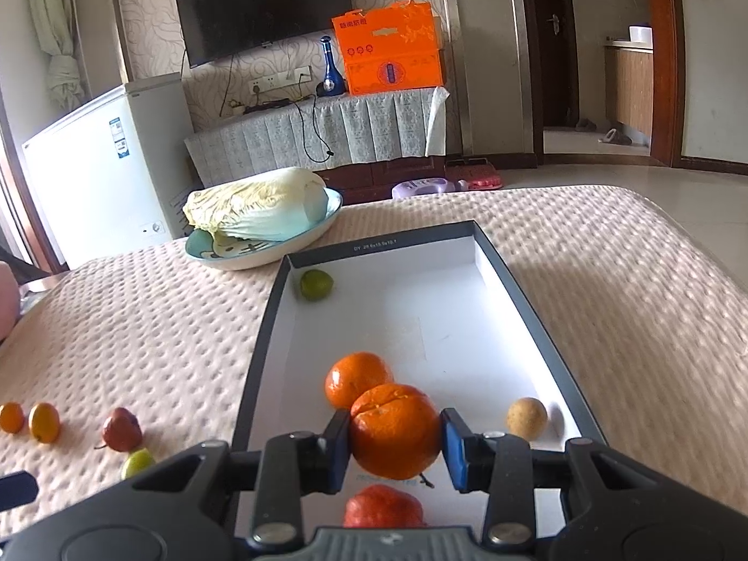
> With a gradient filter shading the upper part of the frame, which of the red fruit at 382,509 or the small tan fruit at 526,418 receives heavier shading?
the small tan fruit
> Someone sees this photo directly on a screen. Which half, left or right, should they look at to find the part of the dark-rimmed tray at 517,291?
right
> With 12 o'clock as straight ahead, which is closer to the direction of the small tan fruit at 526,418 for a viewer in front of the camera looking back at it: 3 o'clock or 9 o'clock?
9 o'clock
